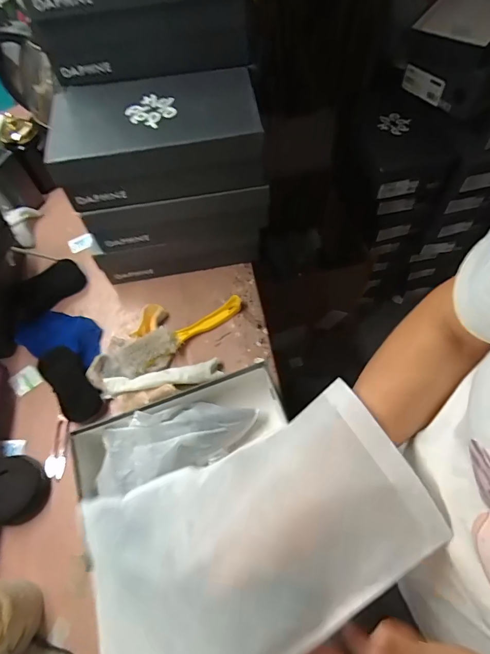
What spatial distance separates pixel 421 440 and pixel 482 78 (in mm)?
853

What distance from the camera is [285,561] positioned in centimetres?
31.8

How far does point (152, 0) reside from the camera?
53.8 cm

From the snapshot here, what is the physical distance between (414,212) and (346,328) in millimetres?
434

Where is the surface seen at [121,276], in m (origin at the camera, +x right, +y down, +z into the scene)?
(-0.233, -0.096, 0.768)

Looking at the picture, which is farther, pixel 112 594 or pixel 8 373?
pixel 8 373

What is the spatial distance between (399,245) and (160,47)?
35.80 inches

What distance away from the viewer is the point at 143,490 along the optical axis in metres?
0.423

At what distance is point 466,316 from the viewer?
317 millimetres

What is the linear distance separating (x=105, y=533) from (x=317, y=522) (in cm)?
20.3

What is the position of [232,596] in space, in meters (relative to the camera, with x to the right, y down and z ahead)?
(-0.009, 0.201, 0.304)

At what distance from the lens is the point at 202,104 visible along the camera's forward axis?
596 mm

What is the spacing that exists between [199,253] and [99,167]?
233mm

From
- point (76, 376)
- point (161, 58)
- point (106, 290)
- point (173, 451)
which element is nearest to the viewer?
point (173, 451)

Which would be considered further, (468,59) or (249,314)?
(468,59)

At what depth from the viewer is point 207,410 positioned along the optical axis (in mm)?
588

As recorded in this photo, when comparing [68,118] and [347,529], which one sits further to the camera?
[68,118]

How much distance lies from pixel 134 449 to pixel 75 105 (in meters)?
0.509

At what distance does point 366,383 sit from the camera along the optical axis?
1.261 ft

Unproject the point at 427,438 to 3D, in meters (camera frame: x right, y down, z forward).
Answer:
(0.163, 0.099, 0.364)

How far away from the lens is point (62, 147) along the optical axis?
549 mm

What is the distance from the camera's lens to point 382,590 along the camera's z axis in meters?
0.322

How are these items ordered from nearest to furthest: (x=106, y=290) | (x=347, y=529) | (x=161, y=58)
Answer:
1. (x=347, y=529)
2. (x=161, y=58)
3. (x=106, y=290)
